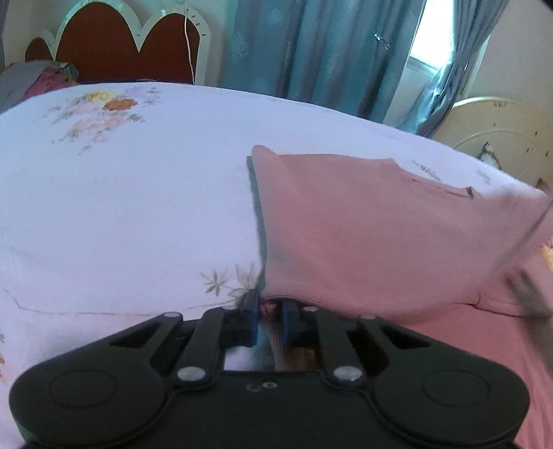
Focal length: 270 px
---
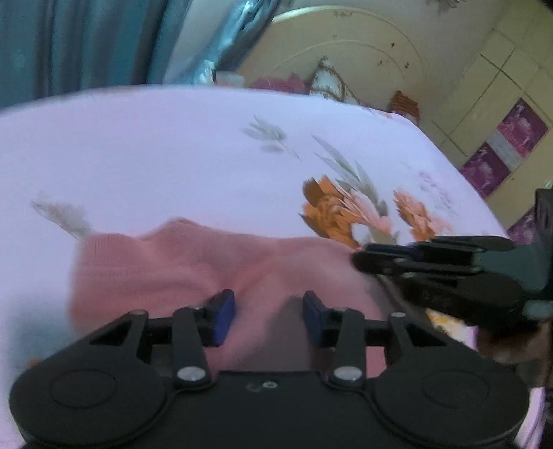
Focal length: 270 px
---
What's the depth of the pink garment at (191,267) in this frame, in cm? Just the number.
15.8
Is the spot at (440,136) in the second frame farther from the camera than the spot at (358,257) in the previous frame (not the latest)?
Yes
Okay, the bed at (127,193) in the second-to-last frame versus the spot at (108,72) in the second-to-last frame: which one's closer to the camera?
bed at (127,193) in the second-to-last frame
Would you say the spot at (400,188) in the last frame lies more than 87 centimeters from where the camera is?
No
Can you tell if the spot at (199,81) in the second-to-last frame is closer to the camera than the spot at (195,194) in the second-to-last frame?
No
